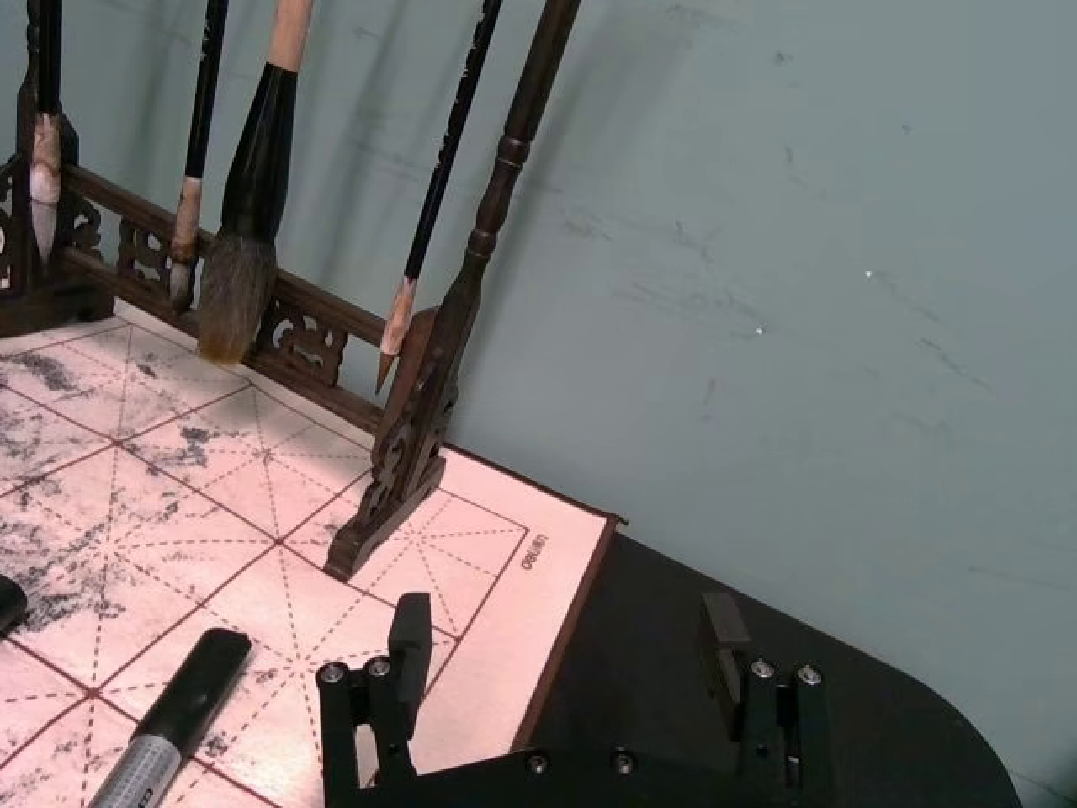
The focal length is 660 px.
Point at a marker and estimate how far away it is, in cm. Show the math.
Position in the image: (170, 729)
Edges: (148, 708), (199, 742)
Span in the image = √((199 − 148)² + (742 − 708)²) = 61 px
Actual span ≈ 2.0 cm
Depth = focal length × actual span ÷ span in the image = 660 × 2.0 ÷ 61 = 21.6 cm
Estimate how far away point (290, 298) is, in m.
0.325
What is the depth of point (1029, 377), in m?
0.346
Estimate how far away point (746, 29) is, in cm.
32.9
